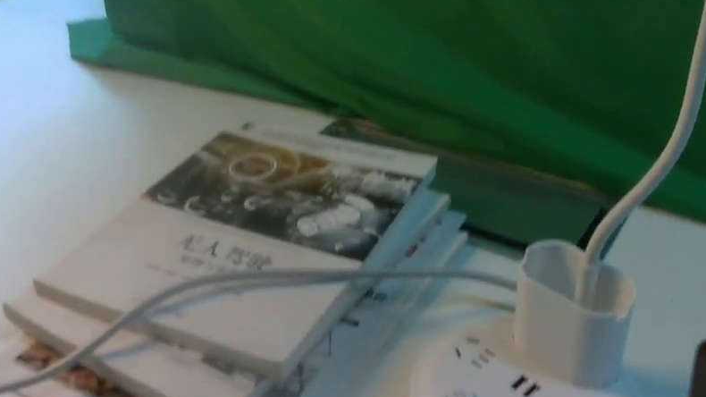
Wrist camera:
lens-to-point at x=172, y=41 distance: 0.875 m
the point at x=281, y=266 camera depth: 0.525 m
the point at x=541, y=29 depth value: 0.633 m
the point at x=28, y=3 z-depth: 1.064 m
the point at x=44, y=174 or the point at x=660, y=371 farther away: the point at x=44, y=174
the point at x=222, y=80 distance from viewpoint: 0.847 m
